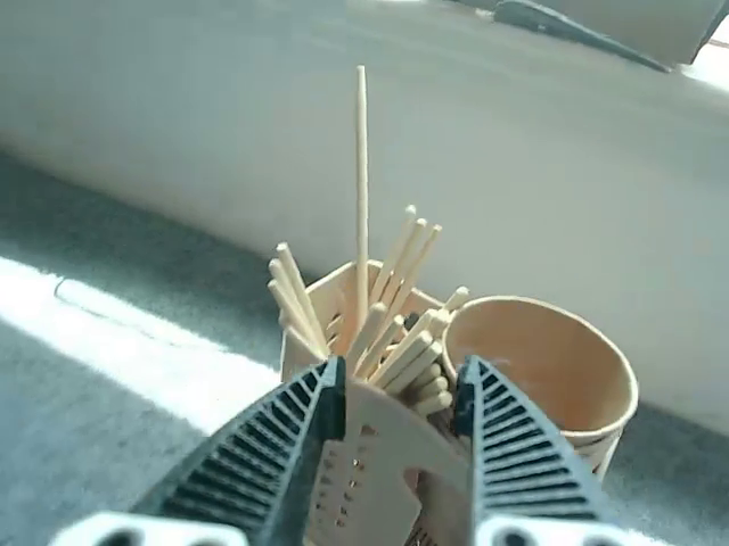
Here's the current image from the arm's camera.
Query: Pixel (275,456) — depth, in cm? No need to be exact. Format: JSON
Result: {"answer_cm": 9}
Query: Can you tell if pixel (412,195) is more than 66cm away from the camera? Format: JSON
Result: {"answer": false}
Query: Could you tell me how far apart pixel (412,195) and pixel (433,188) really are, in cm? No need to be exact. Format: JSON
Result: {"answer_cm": 2}
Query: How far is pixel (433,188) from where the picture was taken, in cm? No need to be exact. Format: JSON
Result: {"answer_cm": 42}
